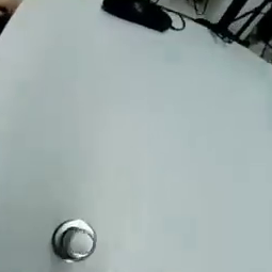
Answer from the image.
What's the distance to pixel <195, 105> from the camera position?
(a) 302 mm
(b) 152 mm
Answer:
a
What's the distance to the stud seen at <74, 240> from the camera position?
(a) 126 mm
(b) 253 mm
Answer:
a
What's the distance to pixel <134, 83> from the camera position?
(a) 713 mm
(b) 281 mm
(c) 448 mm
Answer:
b
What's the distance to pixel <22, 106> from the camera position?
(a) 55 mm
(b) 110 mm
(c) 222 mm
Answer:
c
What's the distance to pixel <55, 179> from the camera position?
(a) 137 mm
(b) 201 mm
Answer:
b
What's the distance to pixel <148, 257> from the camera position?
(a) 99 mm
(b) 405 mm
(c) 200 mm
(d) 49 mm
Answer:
c
